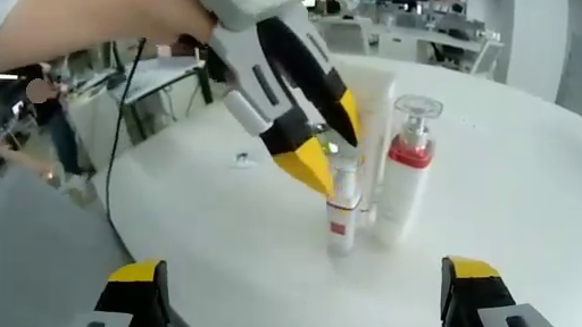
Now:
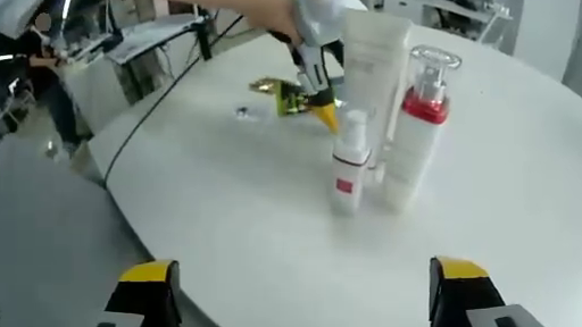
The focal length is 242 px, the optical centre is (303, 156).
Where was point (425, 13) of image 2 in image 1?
[420, 47]
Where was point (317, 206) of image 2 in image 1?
[314, 247]
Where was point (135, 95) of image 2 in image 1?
[137, 133]
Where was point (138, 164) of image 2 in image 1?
[142, 203]
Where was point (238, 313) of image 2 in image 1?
out of view
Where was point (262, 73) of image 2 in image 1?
hidden
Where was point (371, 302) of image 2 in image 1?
out of view
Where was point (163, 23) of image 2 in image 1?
[165, 64]
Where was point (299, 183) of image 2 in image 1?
[296, 226]
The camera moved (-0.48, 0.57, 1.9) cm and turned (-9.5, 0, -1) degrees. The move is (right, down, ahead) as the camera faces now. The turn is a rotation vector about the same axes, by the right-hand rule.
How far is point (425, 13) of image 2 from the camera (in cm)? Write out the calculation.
In image 1: (420, 47)
Lens distortion: too large to triangulate
Depth by eye: about 187.2 cm
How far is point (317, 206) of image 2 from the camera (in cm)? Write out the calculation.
In image 1: (314, 247)
Lens distortion: small
With the camera's turn undone = (314, 247) rotated by (9.5, 0, 1) degrees = (312, 204)
Parallax in x = 312 - 317 = -5 px, too small to triangulate
Depth by eye: about 25.9 cm
